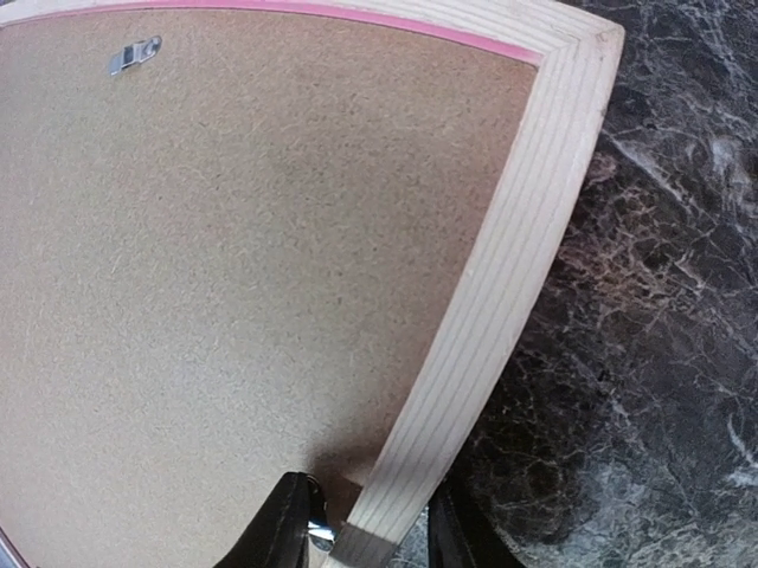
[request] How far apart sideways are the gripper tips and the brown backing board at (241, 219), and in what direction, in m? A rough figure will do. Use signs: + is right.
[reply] -0.03
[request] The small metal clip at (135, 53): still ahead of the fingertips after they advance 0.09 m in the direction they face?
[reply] no
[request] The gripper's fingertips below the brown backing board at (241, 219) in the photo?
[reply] yes
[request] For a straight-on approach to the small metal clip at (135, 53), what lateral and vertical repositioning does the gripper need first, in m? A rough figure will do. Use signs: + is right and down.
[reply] -0.08, -0.11
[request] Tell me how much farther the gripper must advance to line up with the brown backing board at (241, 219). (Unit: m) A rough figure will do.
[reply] 0.03
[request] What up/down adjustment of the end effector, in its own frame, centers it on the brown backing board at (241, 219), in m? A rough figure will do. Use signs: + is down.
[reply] -0.06
